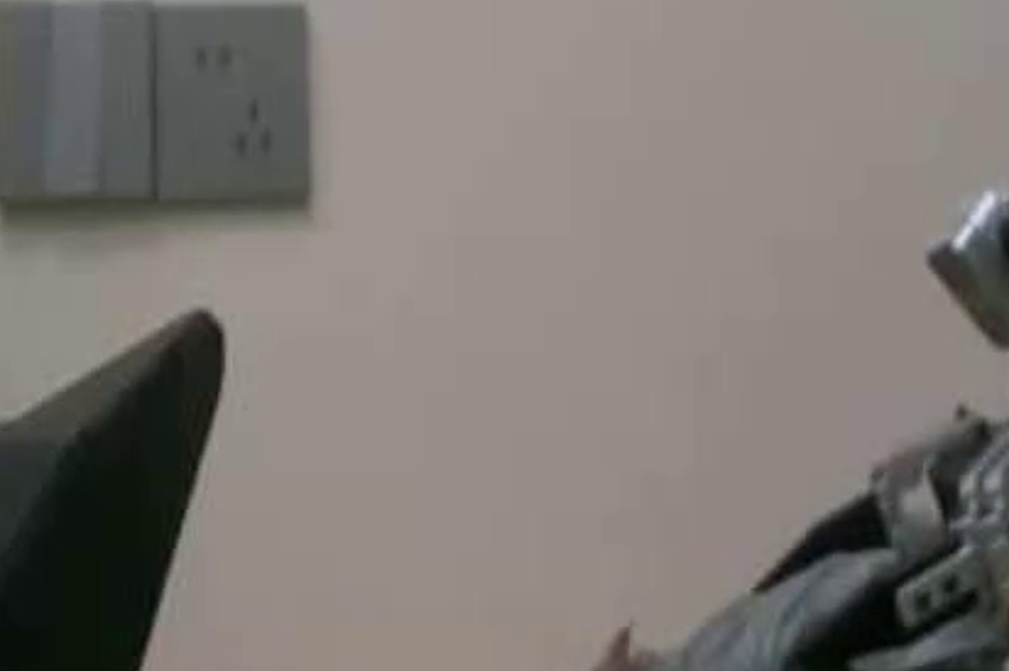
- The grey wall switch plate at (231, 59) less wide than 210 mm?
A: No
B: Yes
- B
